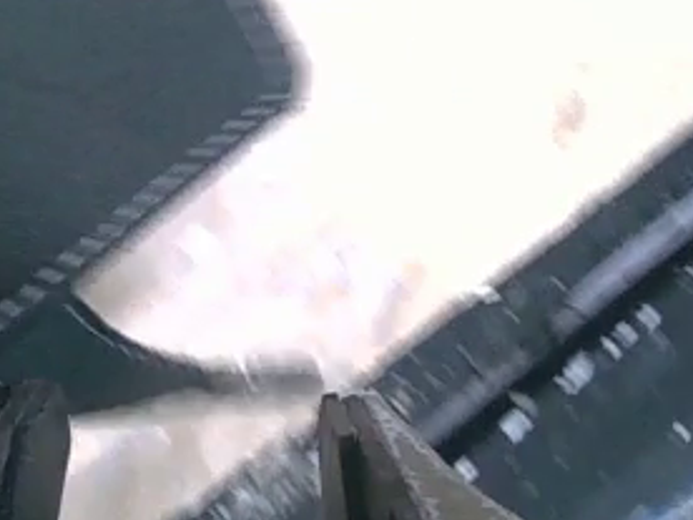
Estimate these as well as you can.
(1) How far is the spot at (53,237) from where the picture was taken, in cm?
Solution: 12.6 centimetres.
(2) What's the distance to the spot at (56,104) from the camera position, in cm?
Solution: 12.2 centimetres.
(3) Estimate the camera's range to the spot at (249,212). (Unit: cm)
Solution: 18.6 centimetres.
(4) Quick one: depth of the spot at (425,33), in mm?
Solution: 200 millimetres.
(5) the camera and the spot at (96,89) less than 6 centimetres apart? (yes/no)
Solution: No.
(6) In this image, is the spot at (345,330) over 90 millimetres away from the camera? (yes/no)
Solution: Yes.
